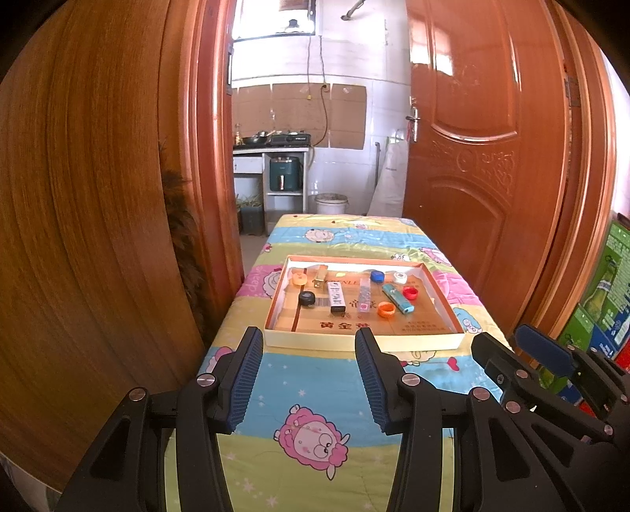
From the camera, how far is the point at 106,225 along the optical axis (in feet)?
0.487

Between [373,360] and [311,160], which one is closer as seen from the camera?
[373,360]

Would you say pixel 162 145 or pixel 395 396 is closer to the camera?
pixel 395 396

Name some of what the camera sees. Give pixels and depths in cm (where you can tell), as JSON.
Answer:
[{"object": "blue cap", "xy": [377, 275], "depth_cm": 48.7}, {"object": "clear speckled box", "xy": [363, 296]}, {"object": "orange cap", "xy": [386, 309], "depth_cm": 40.6}, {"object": "shallow orange-rimmed box tray", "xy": [341, 323], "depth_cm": 37.2}, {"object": "black cap", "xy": [306, 297], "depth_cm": 42.0}, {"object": "white cap", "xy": [400, 278], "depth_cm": 47.9}]

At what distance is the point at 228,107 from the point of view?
13.26 inches

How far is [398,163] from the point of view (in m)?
1.555

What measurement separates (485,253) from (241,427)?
882 mm

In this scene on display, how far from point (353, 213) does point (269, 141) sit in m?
1.069

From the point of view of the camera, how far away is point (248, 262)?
166.3 centimetres

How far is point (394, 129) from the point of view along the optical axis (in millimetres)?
1977

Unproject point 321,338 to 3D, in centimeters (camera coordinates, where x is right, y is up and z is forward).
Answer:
(1.4, -9.2, 31.9)

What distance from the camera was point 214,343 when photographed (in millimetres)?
335

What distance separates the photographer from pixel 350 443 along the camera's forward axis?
0.696 ft

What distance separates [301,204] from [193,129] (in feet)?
6.002

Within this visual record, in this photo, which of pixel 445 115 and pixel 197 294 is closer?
pixel 197 294

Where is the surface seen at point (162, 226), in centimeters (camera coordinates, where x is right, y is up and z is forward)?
(-16.8, 4.9, 23.5)

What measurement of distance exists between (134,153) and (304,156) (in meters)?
1.728

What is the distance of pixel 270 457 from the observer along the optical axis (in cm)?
19.5
